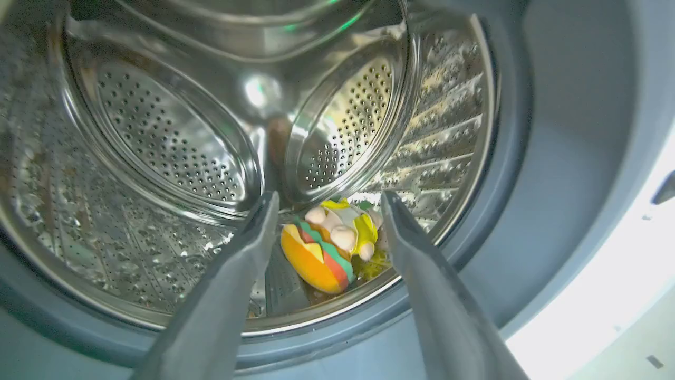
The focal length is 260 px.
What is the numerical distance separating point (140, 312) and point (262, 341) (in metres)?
0.105

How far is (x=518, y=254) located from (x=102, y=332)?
0.933ft

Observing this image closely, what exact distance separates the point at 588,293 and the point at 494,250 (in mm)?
66

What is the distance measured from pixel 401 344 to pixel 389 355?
0.046 feet

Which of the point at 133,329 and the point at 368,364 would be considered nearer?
the point at 133,329

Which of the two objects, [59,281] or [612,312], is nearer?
[59,281]

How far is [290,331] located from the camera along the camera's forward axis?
0.805 feet

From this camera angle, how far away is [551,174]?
0.526ft

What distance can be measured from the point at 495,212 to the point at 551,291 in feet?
0.218

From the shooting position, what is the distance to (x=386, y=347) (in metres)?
0.225

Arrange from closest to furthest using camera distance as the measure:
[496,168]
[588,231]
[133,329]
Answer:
[588,231], [133,329], [496,168]

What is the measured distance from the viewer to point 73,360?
0.425 feet

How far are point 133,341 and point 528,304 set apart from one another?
0.271 m

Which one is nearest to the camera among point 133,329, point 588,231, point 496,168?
point 588,231

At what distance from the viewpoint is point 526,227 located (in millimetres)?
180

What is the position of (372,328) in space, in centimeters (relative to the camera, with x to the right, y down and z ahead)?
(3.5, 13.6, 24.1)

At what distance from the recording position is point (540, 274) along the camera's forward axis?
167mm

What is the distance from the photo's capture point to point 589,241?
0.455 feet

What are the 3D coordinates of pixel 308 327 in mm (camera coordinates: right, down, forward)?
(-26, 139, 248)

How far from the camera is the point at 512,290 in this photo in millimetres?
183

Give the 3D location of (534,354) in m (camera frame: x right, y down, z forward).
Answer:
(0.178, 0.154, 0.222)

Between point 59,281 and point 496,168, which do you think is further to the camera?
point 496,168

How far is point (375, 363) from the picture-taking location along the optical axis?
0.217 meters
